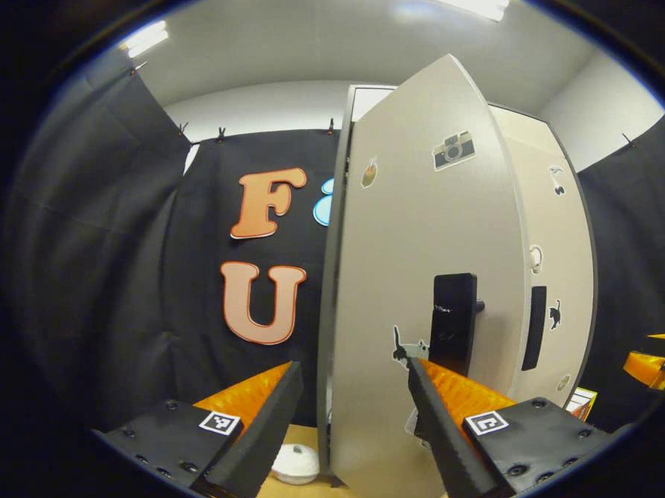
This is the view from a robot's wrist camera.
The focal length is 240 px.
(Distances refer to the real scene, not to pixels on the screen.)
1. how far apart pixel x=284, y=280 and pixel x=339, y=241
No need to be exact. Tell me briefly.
From pixel x=284, y=280 to pixel x=339, y=241 it is 50 centimetres.
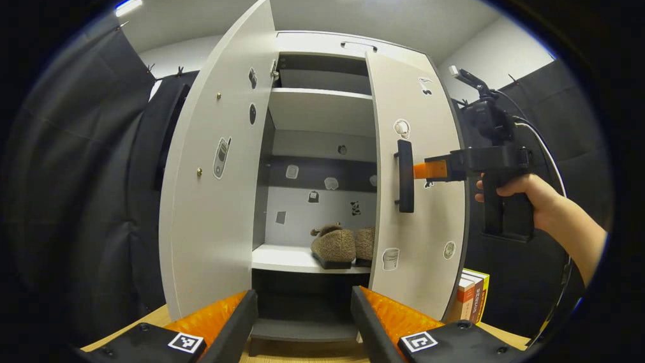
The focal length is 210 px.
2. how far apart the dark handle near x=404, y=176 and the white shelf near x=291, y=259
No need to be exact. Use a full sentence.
From the dark handle near x=404, y=176 to the white shelf near x=291, y=259 it is 32 centimetres.
